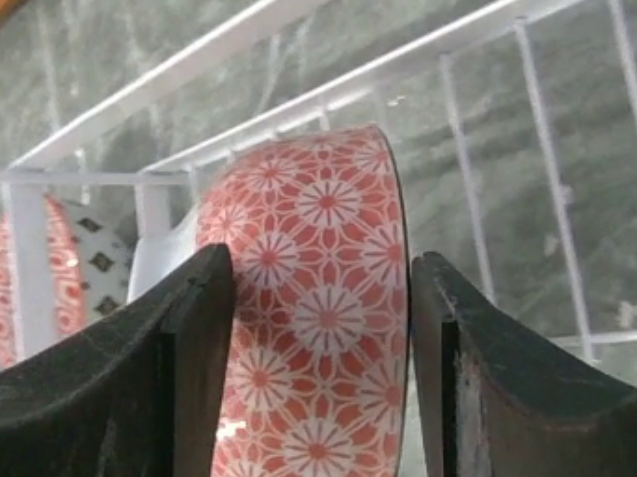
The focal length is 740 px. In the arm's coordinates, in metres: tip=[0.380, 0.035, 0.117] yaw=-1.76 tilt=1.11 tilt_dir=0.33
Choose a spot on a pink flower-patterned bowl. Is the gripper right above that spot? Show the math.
Pink flower-patterned bowl: pixel (310, 351)
Going straight down, the gripper lands at: (335, 258)
Error right in the image ≈ -0.001 m
Error up in the image ≈ -0.018 m
Image right, in the arm's axes = (cos(yaw), sin(yaw)) = (cos(-1.76), sin(-1.76)) = (-0.188, -0.982)
Image up, in the arm's axes = (-sin(yaw), cos(yaw)) = (0.982, -0.188)
Move = error right × image right + error up × image up = -0.001 × (-0.188, -0.982) + (-0.018) × (0.982, -0.188) = (-0.017, 0.004) m
Goal = tip + move = (0.380, 0.035) + (-0.017, 0.004) = (0.363, 0.039) m
Length of the move = √((-0.017)² + 0.004²) = 0.017 m
Lined up (within 0.02 m)? 0.017 < 0.02, so yes
